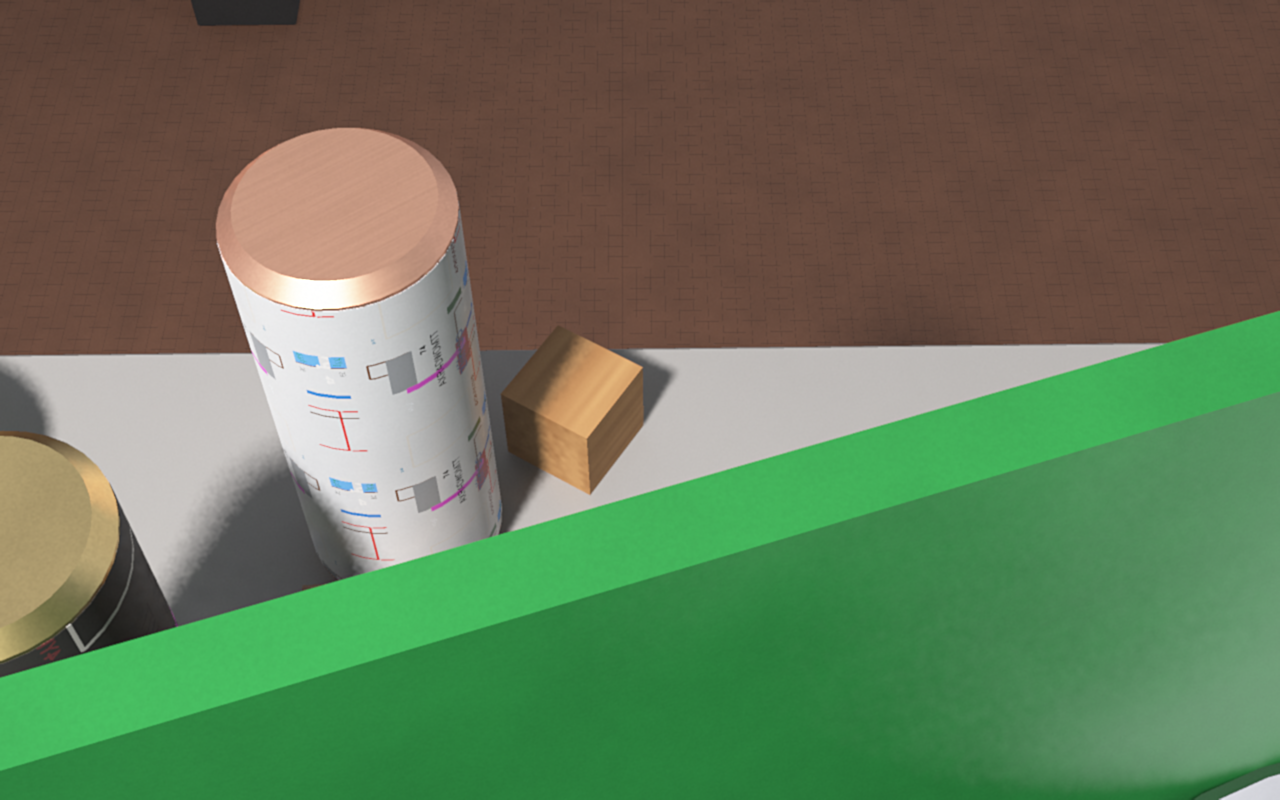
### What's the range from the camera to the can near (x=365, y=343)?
36.8 cm

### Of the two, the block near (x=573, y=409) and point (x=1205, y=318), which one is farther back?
point (x=1205, y=318)

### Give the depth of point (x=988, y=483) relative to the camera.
22.4 cm

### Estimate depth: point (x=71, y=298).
161.4 cm

